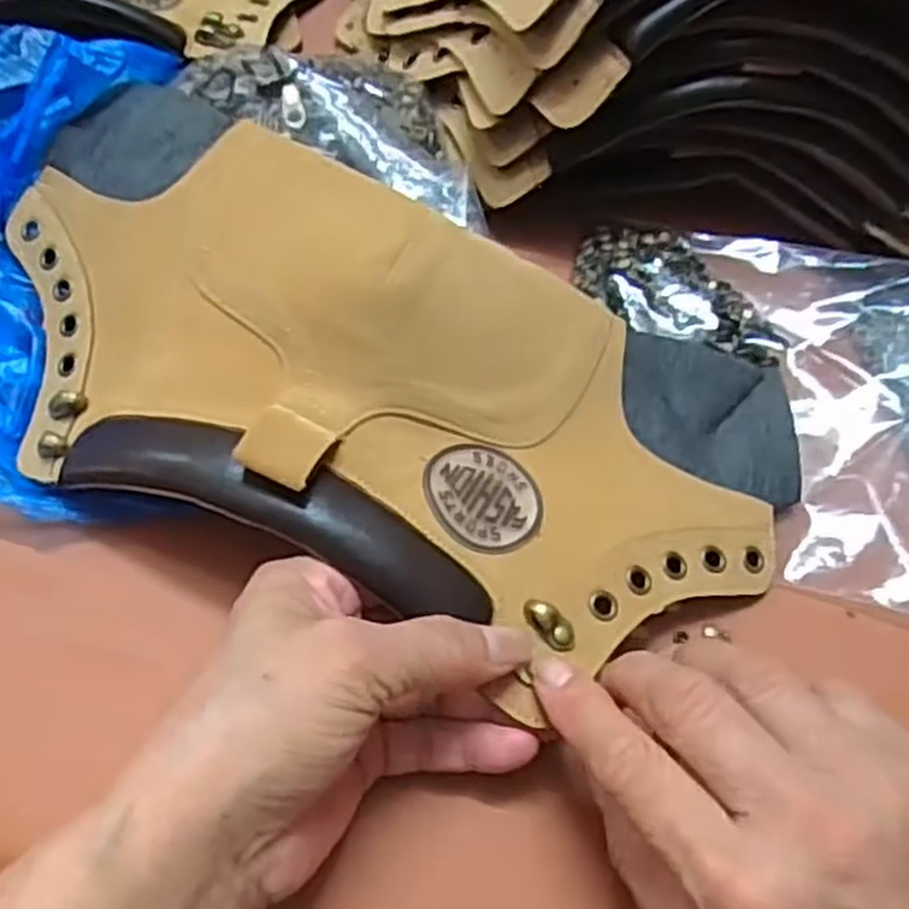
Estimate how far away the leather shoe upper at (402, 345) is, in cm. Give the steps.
Edges: (7, 220), (786, 509)
Physical span ~ 28.0 cm
Span in pixels = sqrt((786 - 7)**2 + (509 - 220)**2) = 831 px
Focal length ~ 870 px
Depth = focal length * physical span / span in pixels = 870 * 28.0 / 831 = 29.3 cm
